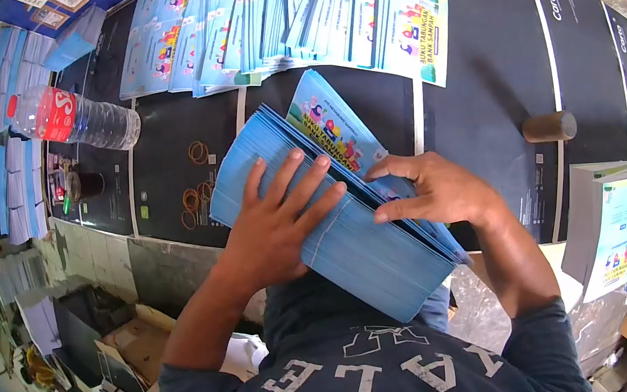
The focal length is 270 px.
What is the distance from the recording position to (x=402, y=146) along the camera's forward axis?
379 millimetres

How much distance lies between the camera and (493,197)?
0.242 m

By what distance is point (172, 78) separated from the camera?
40.7 centimetres

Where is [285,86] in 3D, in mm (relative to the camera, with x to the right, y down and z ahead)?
(-48, -172, 398)

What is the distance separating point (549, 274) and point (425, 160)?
0.238 metres

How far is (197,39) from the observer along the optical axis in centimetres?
39.9

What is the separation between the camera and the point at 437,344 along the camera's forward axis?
0.262 meters

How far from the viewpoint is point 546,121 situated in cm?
26.2

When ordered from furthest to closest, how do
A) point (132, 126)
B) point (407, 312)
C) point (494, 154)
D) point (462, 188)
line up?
point (132, 126) → point (494, 154) → point (407, 312) → point (462, 188)

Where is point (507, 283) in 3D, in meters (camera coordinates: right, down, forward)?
(0.240, 0.117, 0.259)

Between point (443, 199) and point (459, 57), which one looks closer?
point (443, 199)

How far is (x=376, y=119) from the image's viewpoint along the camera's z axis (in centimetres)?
38.4

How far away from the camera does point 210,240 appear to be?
0.461 meters

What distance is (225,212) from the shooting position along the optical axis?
1.096 ft

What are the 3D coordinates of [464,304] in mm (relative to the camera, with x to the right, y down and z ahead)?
(755, 580, 1134)

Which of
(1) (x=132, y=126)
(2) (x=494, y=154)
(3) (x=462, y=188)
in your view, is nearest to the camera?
(3) (x=462, y=188)

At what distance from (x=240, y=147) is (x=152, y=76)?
0.947 ft

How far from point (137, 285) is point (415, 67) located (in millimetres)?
2093

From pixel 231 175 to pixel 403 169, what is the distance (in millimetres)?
204

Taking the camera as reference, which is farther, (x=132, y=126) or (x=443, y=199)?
(x=132, y=126)

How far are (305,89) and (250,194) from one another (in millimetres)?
152

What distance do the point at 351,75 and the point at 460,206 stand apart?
25.6 cm

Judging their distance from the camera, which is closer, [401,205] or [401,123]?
[401,205]
